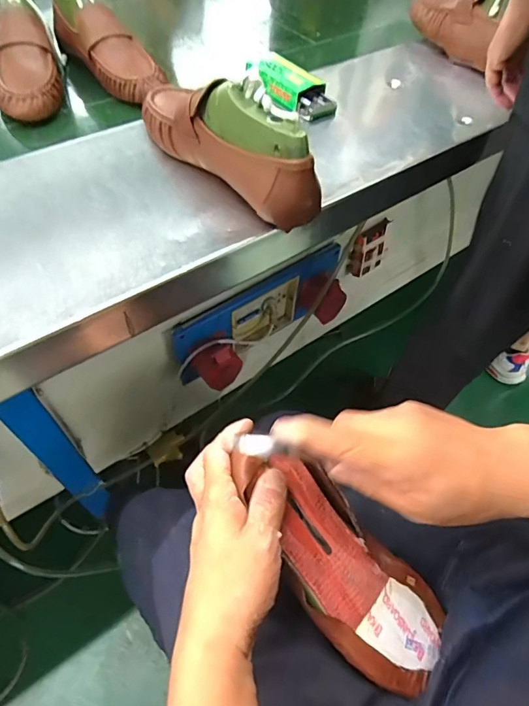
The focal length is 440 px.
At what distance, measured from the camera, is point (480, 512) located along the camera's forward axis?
28.0cm

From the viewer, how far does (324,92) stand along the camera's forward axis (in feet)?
1.810

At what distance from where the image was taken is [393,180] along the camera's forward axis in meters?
0.487

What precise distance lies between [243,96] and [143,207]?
14.0cm

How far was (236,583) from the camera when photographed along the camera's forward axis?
0.871ft

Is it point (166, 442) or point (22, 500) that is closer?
point (22, 500)

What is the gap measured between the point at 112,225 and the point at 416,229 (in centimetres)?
78.4

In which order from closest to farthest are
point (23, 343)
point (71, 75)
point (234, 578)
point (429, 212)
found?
point (234, 578) → point (23, 343) → point (71, 75) → point (429, 212)

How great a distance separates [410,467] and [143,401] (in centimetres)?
59.7

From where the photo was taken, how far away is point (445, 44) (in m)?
0.669

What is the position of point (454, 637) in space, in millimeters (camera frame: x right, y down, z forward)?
(142, 212, 325)

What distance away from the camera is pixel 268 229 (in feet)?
1.386

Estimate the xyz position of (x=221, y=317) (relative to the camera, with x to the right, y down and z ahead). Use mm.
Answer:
(-70, -57, 702)

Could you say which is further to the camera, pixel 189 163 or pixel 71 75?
pixel 71 75

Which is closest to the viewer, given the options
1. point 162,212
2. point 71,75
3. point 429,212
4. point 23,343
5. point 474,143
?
point 23,343

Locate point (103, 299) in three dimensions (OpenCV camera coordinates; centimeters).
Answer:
(-13.4, -4.5, 36.2)

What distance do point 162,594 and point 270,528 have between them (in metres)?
0.238

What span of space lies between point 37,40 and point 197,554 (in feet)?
2.314

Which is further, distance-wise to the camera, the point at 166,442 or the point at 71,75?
the point at 166,442

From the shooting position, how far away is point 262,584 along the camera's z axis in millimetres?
270

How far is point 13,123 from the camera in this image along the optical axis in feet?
1.973

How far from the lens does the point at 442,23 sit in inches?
25.75

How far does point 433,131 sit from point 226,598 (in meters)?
0.552
